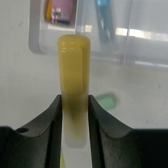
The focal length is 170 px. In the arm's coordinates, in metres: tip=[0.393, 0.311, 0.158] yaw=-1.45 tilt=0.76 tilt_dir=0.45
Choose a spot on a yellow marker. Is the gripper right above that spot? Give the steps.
Yellow marker: at (73, 64)
Going straight down, the gripper lands at: (76, 94)
Error right in the image ~ 0.008 m
Error up in the image ~ 0.030 m
Image right, in the arm's axes = (cos(yaw), sin(yaw)) = (cos(-1.45), sin(-1.45)) = (0.121, -0.993)
Image up, in the arm's axes = (-sin(yaw), cos(yaw)) = (0.993, 0.121)
Move = error right * image right + error up * image up = 0.008 * (0.121, -0.993) + 0.030 * (0.993, 0.121) = (0.031, -0.004) m
Goal = tip + move = (0.393, 0.311) + (0.031, -0.004) = (0.424, 0.307) m
Distance to move = sqrt(0.031**2 + (-0.004)**2) = 0.031 m
Lined up (within 0.02 m)? 0.031 >= 0.02, so no
